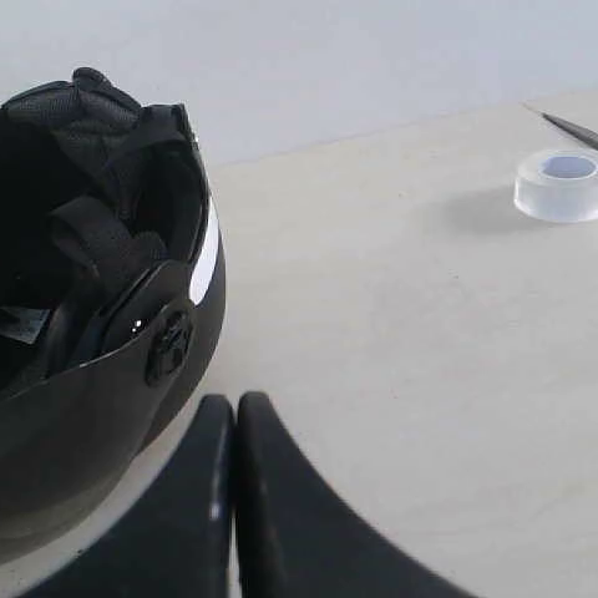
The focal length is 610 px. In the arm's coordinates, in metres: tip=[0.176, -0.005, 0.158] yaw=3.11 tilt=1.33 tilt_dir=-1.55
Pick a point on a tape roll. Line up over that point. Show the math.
Tape roll: at (566, 186)
Spot straight below the gripper: below the image
Gap right in the image ≈ 0.224 m
Gap up in the image ≈ 0.335 m
Image right, in the arm's axes = (cos(yaw), sin(yaw)) = (cos(3.11), sin(3.11)) = (-1.000, 0.032)
Image up, in the arm's axes = (-sin(yaw), cos(yaw)) = (-0.032, -1.000)
Move = gap right * image right + gap up * image up = 0.224 * (-1.000, 0.032) + 0.335 * (-0.032, -1.000) = (-0.235, -0.328) m
Goal = tip + move = (0.176, -0.005) + (-0.235, -0.328) = (-0.059, -0.333) m
Distance to move = sqrt((-0.235)^2 + (-0.328)^2) = 0.403 m
Lined up already (within 0.02 m)? 0.403 >= 0.02, so no
